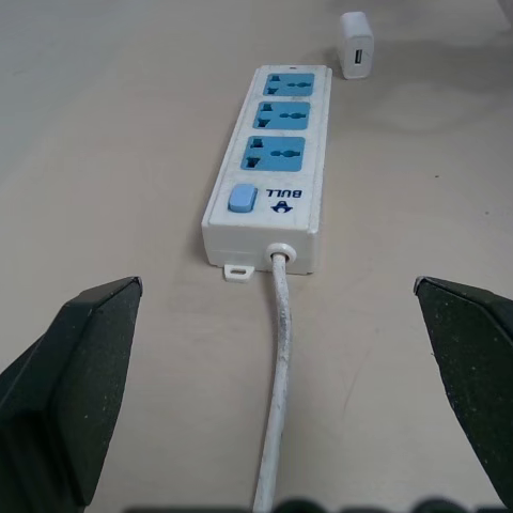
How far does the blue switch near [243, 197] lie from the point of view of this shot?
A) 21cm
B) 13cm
A) 21cm
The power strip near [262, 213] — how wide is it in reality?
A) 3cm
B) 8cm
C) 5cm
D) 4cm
C) 5cm
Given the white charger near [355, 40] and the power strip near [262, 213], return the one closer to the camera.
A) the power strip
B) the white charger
A) the power strip
